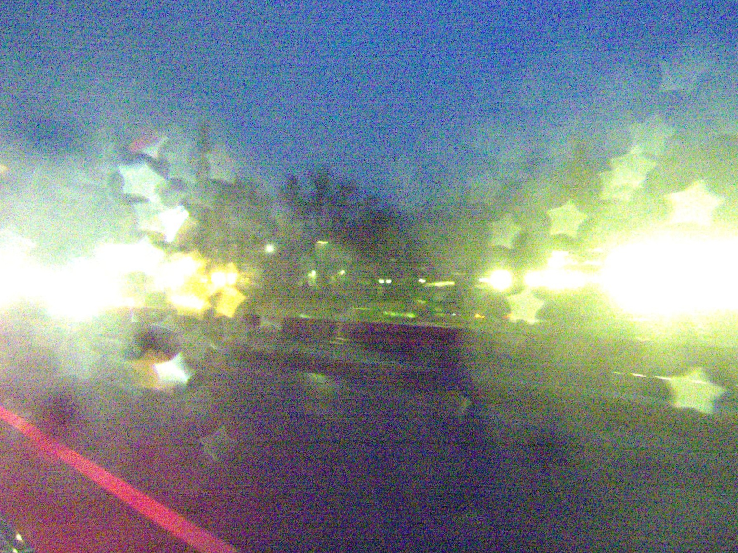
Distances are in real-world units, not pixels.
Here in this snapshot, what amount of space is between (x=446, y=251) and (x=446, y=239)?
2.11m

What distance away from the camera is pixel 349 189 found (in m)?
76.0

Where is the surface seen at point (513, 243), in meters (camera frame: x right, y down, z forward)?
(12.97, -2.86, 43.13)

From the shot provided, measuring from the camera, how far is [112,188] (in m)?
3.25

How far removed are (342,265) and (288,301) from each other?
851 inches

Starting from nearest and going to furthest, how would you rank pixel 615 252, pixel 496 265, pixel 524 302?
pixel 615 252
pixel 496 265
pixel 524 302

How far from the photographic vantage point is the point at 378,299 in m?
45.0

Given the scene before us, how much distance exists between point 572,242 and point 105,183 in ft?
134

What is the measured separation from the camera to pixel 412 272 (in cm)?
5631

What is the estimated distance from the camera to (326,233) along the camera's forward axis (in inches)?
3027

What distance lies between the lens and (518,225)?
4573 centimetres

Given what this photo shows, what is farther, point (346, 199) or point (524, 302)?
point (346, 199)

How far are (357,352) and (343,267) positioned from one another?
172ft

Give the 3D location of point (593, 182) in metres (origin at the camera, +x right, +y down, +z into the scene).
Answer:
(18.79, -7.65, 40.11)

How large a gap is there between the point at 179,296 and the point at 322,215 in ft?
80.1

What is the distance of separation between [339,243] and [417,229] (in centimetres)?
1679

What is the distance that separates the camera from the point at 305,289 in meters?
51.3

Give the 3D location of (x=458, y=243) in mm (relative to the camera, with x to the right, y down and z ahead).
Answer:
(9939, -3528, 53195)

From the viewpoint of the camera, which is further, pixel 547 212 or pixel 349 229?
pixel 349 229

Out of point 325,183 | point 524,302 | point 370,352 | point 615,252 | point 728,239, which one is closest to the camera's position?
point 370,352

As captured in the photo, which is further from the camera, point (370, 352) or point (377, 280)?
point (377, 280)

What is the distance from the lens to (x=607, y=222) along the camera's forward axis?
38.9 m

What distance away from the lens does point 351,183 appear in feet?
248
